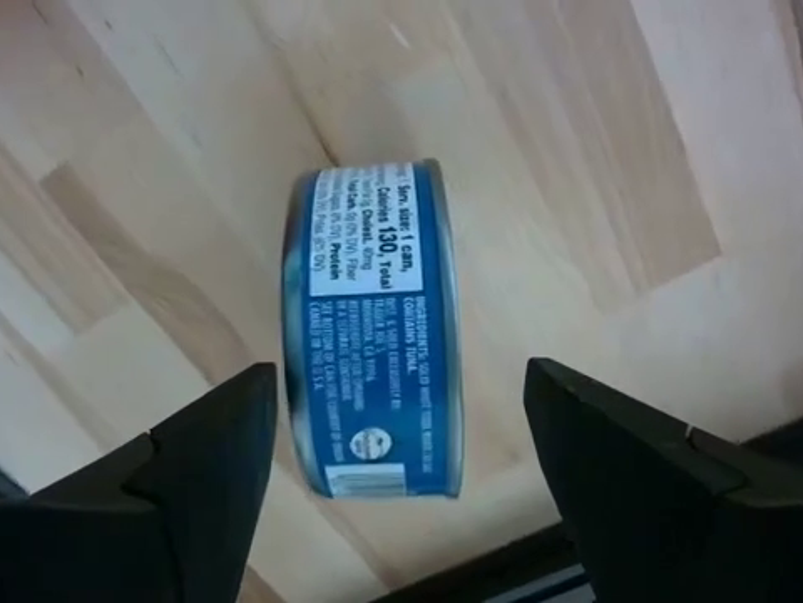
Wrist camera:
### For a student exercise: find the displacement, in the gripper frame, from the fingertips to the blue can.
left 0.9 cm / up 1.5 cm / back 0.3 cm

